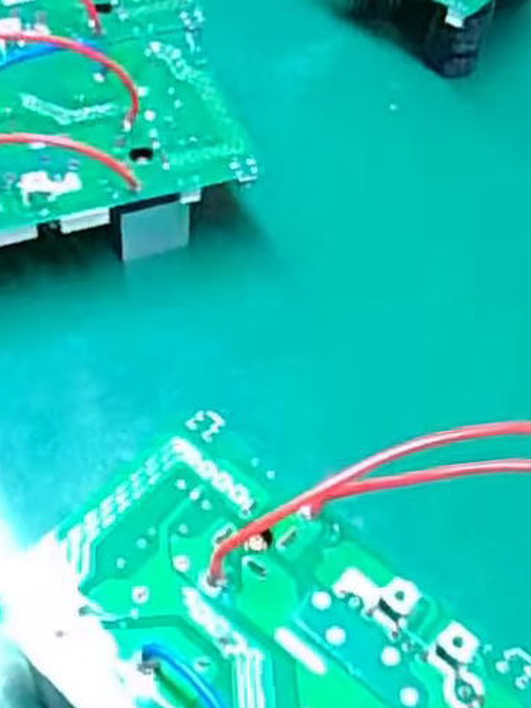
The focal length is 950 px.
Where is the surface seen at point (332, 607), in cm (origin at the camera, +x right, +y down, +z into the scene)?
(2.3, 8.7, 32.3)

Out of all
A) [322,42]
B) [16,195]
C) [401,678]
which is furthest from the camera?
[322,42]

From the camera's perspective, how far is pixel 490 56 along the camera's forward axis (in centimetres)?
58.6

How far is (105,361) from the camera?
46.9cm

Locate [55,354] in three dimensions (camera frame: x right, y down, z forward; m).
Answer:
(-0.104, 0.000, 0.467)

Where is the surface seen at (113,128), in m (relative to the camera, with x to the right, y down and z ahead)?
(-0.073, -0.109, 0.460)

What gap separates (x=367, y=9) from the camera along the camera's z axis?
0.604 m

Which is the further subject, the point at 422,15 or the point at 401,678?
the point at 422,15

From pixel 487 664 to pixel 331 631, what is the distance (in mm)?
53

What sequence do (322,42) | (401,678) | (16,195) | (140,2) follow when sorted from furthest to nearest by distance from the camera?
(322,42)
(140,2)
(16,195)
(401,678)

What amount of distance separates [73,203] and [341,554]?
20.2 cm

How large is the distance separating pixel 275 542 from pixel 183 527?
0.108ft

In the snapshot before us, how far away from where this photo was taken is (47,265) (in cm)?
47.7

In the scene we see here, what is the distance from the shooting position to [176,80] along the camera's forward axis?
0.485 metres

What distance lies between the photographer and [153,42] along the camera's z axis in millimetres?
502

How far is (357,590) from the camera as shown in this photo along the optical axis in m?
0.327

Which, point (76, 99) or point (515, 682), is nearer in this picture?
point (515, 682)

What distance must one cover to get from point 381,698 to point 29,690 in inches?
5.10

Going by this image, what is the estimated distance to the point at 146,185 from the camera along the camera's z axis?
445mm

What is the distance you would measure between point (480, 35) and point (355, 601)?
386 millimetres

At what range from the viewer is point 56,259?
0.479 metres

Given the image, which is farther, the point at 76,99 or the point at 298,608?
the point at 76,99

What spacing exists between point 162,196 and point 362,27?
23.9 centimetres
